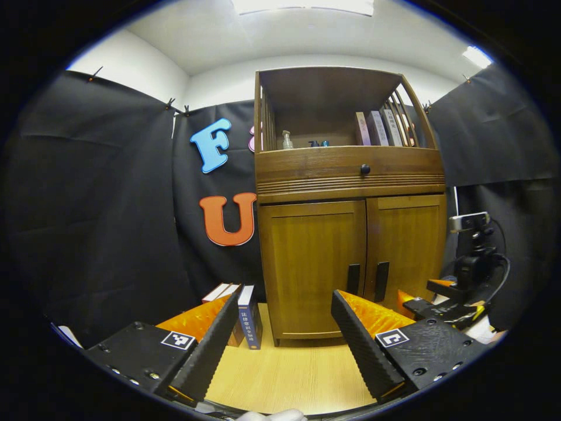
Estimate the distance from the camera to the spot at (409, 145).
523 mm.
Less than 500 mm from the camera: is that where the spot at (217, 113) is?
Nope.
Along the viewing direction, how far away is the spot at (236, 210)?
914 mm.
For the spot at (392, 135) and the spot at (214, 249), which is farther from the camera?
The spot at (214, 249).
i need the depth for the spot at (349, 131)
767 mm.
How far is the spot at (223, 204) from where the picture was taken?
918 mm.
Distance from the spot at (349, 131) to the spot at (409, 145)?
322 mm.
